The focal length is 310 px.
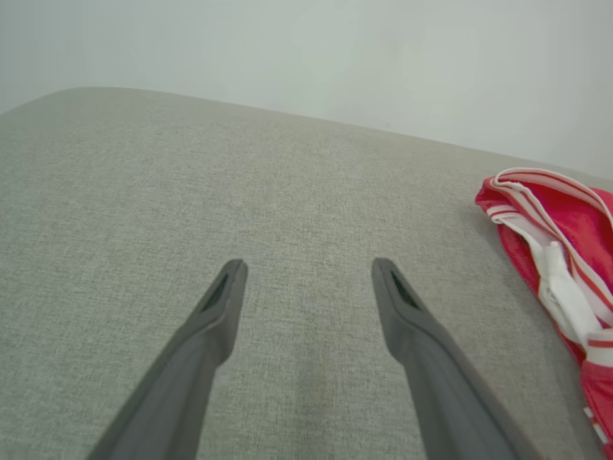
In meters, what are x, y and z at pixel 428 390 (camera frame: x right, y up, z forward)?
(0.026, -0.034, 0.067)

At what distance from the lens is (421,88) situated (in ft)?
2.072

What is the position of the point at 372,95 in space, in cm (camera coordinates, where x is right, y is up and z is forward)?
(13.5, 27.7, 64.1)

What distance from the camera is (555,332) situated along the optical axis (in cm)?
19.0

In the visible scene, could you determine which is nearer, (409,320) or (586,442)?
(409,320)

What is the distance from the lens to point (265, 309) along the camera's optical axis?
0.553 feet

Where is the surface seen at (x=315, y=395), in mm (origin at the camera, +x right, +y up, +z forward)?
(4, -75, 144)

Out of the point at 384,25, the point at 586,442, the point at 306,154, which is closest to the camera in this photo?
the point at 586,442

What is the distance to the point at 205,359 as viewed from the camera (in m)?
0.072

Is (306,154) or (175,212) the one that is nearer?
(175,212)

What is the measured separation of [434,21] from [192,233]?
60.2 centimetres

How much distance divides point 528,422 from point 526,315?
0.066 m

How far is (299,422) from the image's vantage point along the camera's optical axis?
0.446 feet

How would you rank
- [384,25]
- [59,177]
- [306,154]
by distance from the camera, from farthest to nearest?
[384,25] → [306,154] → [59,177]

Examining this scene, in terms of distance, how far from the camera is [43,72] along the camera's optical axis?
24.16 inches

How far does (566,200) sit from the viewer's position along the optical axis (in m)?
0.217

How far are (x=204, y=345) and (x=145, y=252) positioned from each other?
13.2 centimetres

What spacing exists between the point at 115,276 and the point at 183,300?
0.134 feet

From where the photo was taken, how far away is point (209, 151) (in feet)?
0.900

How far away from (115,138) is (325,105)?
46.9 centimetres

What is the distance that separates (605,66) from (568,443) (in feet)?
2.558

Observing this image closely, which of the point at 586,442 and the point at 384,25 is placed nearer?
the point at 586,442

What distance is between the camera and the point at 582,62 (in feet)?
1.950
